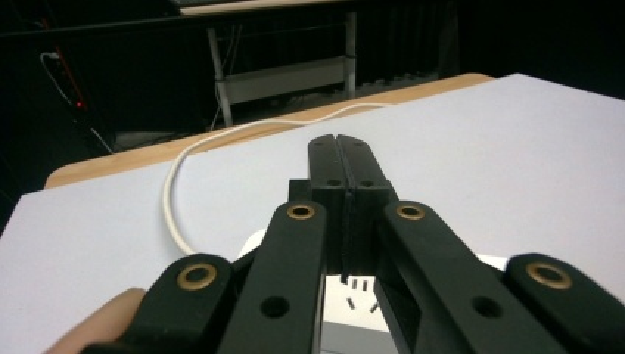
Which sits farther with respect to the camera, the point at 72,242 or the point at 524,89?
the point at 524,89

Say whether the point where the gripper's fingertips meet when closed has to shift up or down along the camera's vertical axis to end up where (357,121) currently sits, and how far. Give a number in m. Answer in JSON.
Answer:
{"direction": "up", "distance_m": 0.086}

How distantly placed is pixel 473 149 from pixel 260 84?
1.596 meters

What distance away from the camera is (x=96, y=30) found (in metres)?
0.951

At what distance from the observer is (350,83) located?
1.977 meters

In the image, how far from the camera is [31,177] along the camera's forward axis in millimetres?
1278

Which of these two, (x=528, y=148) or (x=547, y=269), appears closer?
(x=547, y=269)

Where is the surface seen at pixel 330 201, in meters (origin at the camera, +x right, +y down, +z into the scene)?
(0.005, 0.006, 0.086)

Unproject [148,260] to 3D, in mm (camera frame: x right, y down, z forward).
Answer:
(-140, 71, 270)

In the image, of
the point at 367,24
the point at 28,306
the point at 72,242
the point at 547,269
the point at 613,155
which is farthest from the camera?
the point at 367,24

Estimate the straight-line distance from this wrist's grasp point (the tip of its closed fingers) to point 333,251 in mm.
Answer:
30

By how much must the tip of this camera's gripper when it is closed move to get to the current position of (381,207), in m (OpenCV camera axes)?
(0.008, 0.006, -0.027)

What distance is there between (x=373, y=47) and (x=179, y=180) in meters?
2.297

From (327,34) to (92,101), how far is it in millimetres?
1452

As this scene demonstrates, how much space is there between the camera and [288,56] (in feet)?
6.942

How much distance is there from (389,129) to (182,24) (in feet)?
3.021

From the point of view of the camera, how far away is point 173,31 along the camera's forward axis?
1.045 m

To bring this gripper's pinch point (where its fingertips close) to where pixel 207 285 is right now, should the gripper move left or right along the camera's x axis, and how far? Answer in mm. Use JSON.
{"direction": "left", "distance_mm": 29}

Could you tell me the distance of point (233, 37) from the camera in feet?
6.384

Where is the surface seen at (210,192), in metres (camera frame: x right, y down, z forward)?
(-0.112, 0.017, 0.350)

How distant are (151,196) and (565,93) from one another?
0.656 meters

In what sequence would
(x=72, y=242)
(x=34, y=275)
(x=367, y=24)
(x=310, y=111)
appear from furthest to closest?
(x=367, y=24), (x=310, y=111), (x=72, y=242), (x=34, y=275)

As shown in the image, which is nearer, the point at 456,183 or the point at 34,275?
the point at 34,275

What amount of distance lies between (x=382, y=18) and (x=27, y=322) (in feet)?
8.202

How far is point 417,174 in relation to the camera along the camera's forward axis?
14.05 inches

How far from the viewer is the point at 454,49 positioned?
58.60 inches

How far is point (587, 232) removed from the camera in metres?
0.270
